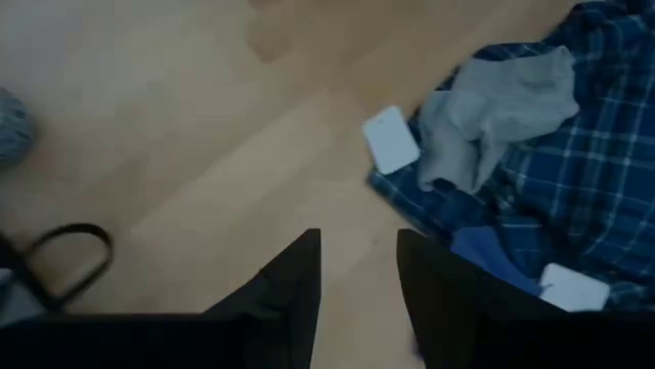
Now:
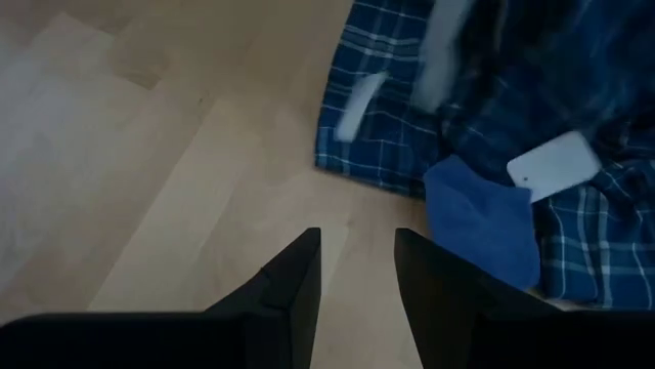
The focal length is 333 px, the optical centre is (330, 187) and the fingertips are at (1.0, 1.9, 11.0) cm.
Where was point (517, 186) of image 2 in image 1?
[539, 284]
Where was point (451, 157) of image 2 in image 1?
[487, 227]
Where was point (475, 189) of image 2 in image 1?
[493, 259]
